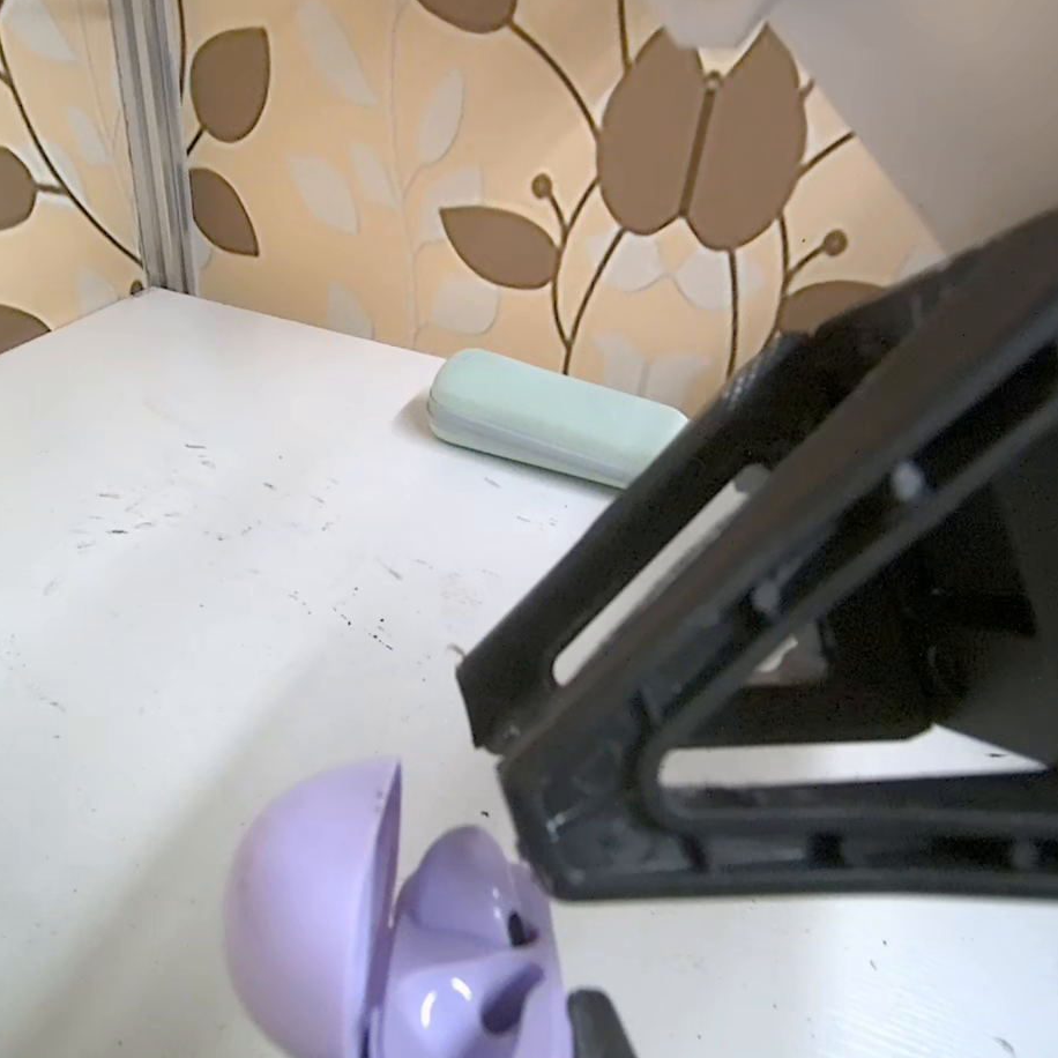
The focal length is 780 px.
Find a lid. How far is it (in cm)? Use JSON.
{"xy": [317, 858], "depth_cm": 8.6}
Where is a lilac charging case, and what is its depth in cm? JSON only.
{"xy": [417, 992], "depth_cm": 8.0}
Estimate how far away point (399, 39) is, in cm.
61.6
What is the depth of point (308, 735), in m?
0.334
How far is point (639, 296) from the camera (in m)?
0.653
